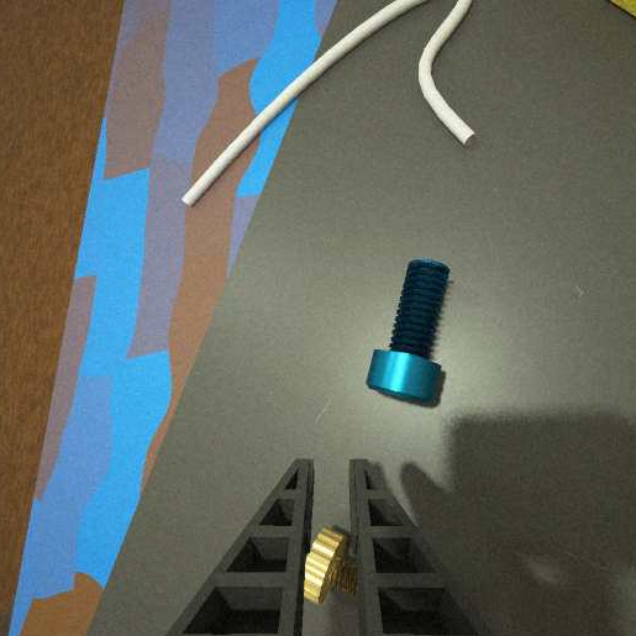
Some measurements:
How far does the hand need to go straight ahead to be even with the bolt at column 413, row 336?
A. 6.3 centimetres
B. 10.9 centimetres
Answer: A. 6.3 centimetres
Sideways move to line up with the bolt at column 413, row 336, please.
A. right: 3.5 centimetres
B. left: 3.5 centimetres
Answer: A. right: 3.5 centimetres
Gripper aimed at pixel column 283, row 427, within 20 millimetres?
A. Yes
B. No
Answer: B. No
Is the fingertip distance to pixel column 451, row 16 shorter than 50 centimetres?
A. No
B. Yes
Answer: B. Yes
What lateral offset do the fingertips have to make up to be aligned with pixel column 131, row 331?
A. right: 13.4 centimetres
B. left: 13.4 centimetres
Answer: B. left: 13.4 centimetres
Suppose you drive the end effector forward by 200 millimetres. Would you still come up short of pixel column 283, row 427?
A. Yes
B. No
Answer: B. No
